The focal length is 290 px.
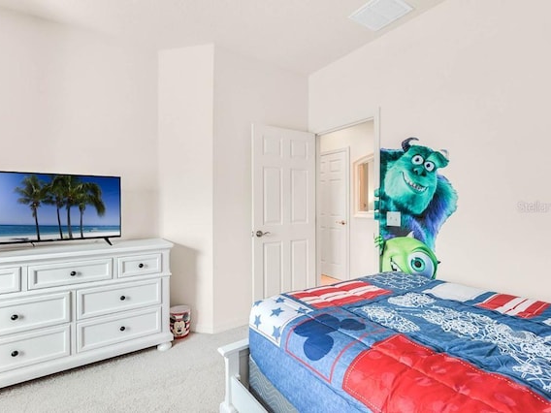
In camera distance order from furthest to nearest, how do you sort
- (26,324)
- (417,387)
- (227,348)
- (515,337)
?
(26,324) > (227,348) > (515,337) > (417,387)

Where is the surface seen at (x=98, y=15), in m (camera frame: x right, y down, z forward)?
(-1.44, -1.55, 2.29)

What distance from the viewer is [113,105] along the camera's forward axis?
2.64 meters

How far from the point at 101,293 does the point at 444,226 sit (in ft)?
8.68

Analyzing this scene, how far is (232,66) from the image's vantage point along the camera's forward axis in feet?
9.41

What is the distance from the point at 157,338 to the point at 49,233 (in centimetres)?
118

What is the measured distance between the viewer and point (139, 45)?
2.73 m

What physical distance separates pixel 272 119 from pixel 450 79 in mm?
1653

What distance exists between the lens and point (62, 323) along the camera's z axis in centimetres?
197

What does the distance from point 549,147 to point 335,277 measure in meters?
3.27

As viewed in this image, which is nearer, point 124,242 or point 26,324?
point 26,324

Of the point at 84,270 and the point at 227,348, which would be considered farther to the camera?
the point at 84,270

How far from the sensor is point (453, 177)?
7.21 feet

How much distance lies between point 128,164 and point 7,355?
1.67 metres

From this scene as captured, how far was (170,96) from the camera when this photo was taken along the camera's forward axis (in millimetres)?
2840

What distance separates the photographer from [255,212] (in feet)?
9.64

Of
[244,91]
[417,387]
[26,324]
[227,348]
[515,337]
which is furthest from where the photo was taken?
[244,91]

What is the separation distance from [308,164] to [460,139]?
60.2 inches

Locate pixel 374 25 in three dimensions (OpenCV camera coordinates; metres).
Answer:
(0.84, -1.53, 2.48)

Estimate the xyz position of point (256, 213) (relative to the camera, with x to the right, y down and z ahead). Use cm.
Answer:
(-20, 7, 295)

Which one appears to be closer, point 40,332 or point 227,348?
point 227,348

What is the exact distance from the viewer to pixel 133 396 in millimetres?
1795

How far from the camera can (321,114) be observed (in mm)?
3309
